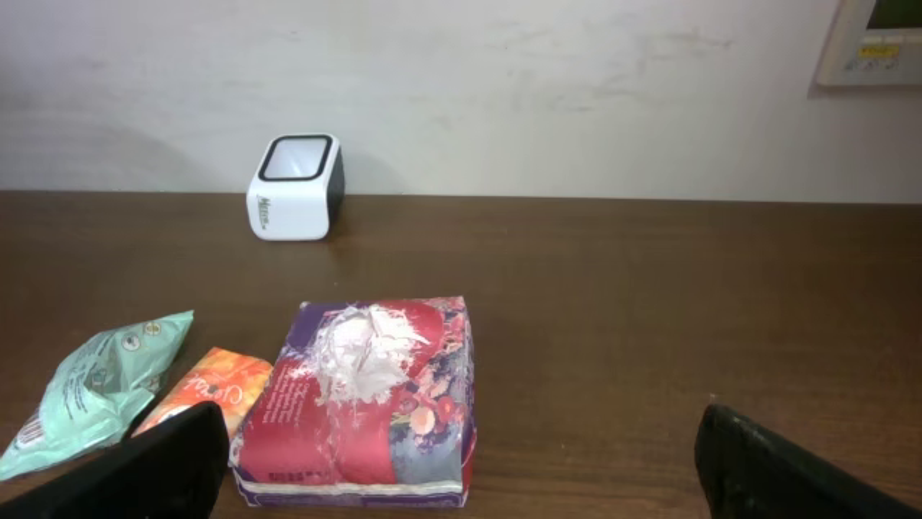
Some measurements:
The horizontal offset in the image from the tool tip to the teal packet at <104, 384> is 23 cm to the left.
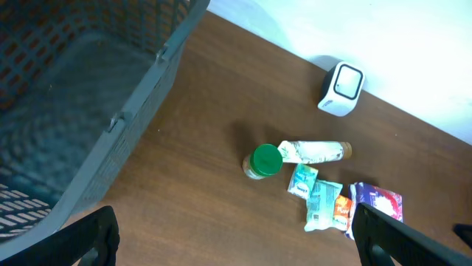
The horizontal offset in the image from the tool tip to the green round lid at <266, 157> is 6 cm to the right.
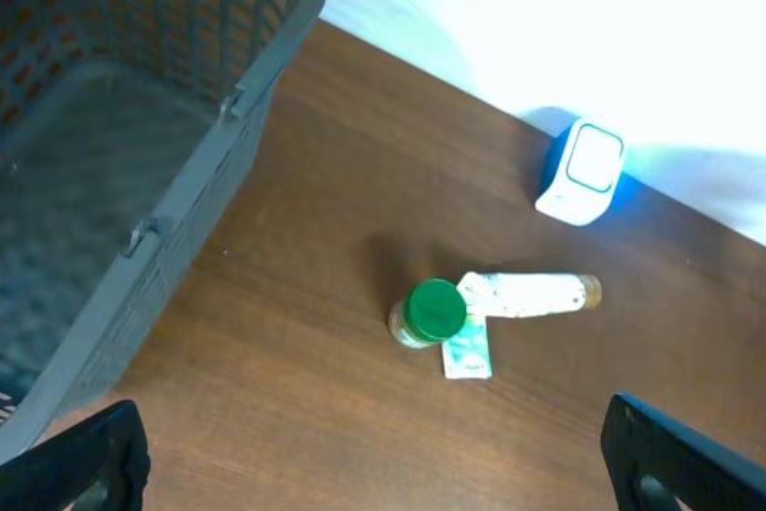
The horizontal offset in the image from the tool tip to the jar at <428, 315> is 5 cm to the right.
